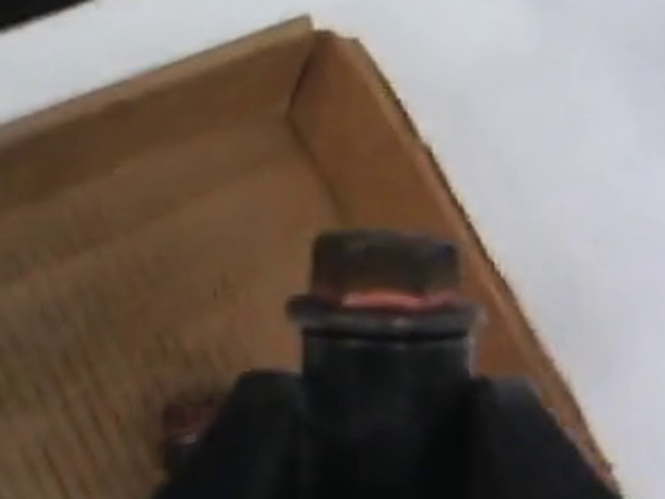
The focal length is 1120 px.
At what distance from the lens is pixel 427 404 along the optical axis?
107 millimetres

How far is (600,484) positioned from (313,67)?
7.84 inches

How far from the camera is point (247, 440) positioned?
0.331 feet

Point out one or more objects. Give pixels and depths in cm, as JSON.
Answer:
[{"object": "cardboard box", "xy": [381, 133], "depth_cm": 27.2}]

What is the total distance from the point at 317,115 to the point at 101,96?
0.063m

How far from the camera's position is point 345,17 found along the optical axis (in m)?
0.319

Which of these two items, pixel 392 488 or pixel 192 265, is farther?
pixel 192 265

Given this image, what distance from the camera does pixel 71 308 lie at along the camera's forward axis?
0.271 meters

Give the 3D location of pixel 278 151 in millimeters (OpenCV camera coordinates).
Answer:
(-14, -26, 298)

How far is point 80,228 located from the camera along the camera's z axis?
277mm

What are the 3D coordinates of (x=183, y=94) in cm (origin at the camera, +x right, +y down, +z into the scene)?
(-3.5, -3.7, 26.4)

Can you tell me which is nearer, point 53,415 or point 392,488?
point 392,488

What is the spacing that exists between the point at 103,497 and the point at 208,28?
125 millimetres

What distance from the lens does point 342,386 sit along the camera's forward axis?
10.7 cm

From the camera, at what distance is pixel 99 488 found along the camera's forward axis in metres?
0.261

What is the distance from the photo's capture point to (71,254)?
0.274 meters

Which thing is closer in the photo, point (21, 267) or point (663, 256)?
point (21, 267)

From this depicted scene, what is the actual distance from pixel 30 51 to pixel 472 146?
12.4 cm
